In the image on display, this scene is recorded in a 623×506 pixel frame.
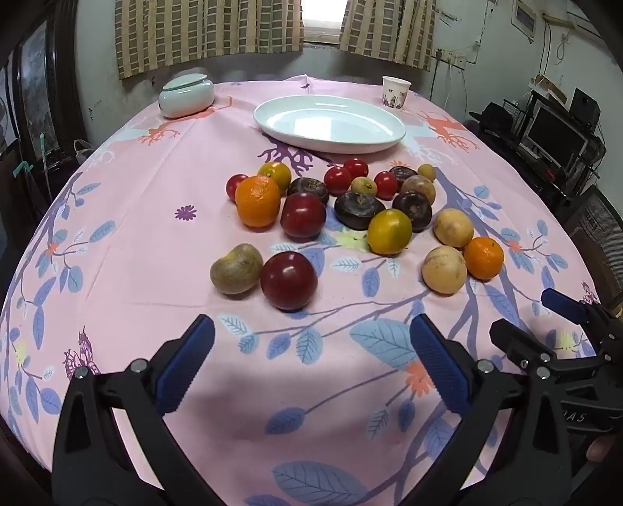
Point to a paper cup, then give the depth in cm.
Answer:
(396, 93), 45.1 cm

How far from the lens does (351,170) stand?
0.267 m

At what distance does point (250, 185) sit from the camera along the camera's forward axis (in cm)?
19.7

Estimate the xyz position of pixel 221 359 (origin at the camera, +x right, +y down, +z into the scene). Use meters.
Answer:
(-0.059, 0.074, 0.138)

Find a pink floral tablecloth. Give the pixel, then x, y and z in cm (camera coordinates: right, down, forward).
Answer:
(136, 241), at (-17.4, -0.5, 19.2)

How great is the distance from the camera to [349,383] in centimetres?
13.3

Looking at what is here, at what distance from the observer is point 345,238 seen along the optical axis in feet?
0.715

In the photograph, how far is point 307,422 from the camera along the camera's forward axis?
11.6cm

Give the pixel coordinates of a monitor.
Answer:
(555, 134)

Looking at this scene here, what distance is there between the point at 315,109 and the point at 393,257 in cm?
36.1

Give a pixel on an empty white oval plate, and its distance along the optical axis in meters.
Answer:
(329,124), 0.379 meters

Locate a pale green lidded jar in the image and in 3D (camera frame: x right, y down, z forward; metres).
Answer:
(187, 95), at (-0.262, -0.320, 0.383)

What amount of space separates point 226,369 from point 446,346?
129mm

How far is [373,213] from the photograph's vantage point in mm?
213

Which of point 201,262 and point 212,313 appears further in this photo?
point 201,262

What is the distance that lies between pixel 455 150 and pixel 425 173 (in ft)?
0.574

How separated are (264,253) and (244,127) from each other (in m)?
0.260

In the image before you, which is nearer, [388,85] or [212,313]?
[212,313]

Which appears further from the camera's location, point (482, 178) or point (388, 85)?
point (388, 85)

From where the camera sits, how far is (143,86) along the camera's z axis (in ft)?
2.557

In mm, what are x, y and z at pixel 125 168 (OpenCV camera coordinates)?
(-285, -120, 270)

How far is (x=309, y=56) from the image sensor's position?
859 mm
